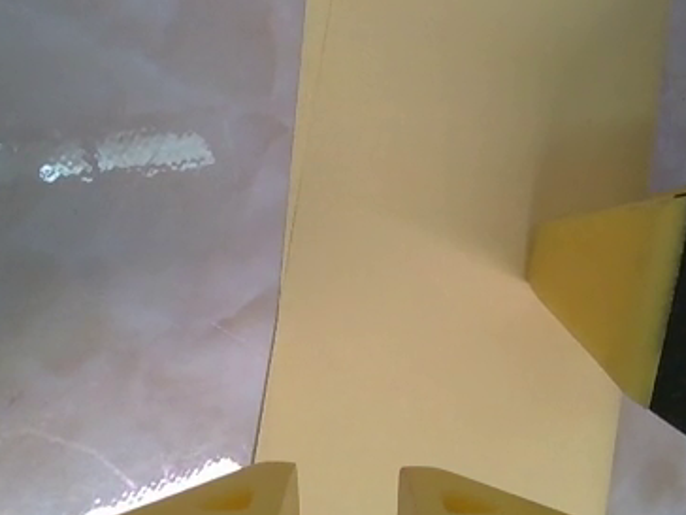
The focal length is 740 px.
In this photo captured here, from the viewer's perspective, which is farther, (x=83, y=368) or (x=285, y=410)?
(x=285, y=410)

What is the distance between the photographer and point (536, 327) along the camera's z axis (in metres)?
0.193

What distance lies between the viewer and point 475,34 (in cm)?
16.7

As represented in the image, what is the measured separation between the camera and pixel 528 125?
182 millimetres

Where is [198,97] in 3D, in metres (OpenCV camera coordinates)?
(-0.025, -0.028, 0.128)

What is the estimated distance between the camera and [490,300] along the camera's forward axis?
181 millimetres

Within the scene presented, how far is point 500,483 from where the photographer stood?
19.2cm

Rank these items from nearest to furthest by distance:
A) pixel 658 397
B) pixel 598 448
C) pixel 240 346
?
pixel 658 397 < pixel 240 346 < pixel 598 448

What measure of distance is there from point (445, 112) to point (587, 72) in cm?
5.3

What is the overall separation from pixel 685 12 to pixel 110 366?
19.3 centimetres

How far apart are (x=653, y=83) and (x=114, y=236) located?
163 millimetres

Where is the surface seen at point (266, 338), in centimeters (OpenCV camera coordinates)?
(-1.5, 1.5, 14.3)

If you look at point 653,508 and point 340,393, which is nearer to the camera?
point 340,393

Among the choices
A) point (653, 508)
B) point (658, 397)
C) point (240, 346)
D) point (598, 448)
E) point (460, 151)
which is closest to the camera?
point (658, 397)

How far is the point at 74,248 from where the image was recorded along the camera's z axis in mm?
119

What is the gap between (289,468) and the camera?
0.089 meters

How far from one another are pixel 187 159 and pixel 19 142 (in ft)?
0.091

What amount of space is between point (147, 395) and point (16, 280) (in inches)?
1.20

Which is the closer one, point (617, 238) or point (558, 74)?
point (617, 238)

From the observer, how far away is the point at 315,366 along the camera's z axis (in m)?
0.151

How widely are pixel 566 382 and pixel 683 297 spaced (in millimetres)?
99

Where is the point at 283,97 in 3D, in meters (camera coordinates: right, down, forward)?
(-0.011, -0.030, 0.138)

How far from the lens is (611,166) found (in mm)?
205
